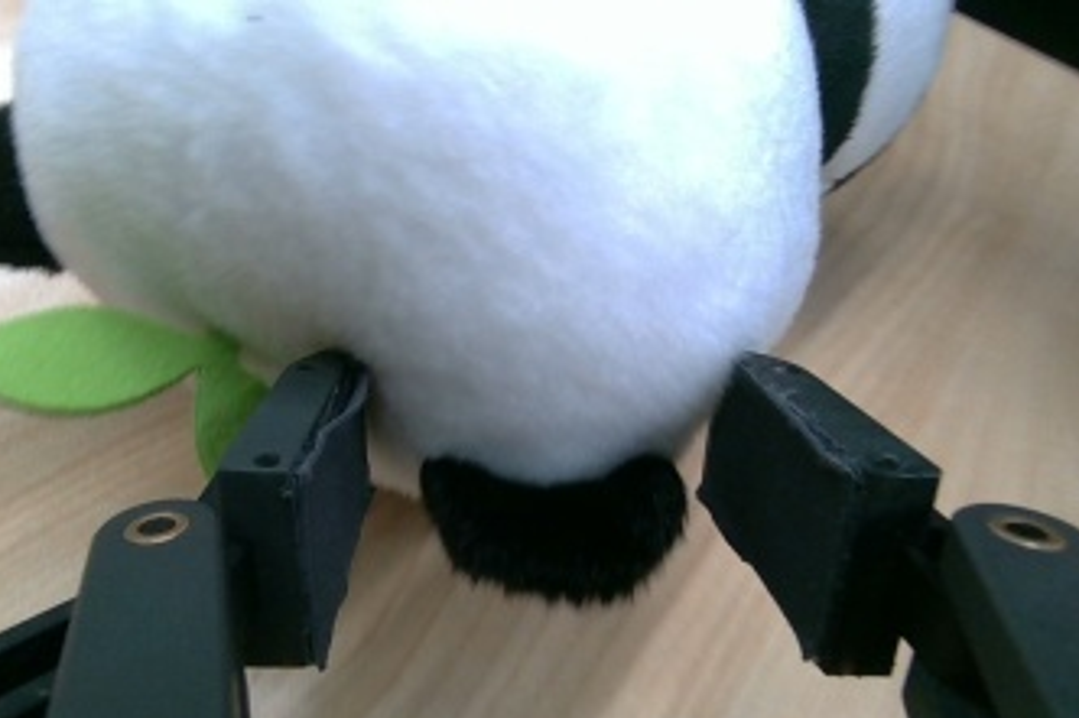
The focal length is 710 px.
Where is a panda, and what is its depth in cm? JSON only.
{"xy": [476, 190], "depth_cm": 9.2}
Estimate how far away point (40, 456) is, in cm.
14.7
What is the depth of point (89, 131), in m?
0.102
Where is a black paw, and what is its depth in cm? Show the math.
Location: (570, 540)
Edge pixels: (441, 532), (681, 528)
Apparent size = √((681 − 441)² + (532 − 528)²) = 240 px
Actual size ≈ 3.2 cm
Depth = focal length × actual size ÷ apparent size = 710 × 3.2 ÷ 240 = 9.5 cm
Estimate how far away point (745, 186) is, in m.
0.100
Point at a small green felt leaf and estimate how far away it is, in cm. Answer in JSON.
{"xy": [232, 391], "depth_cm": 11.2}
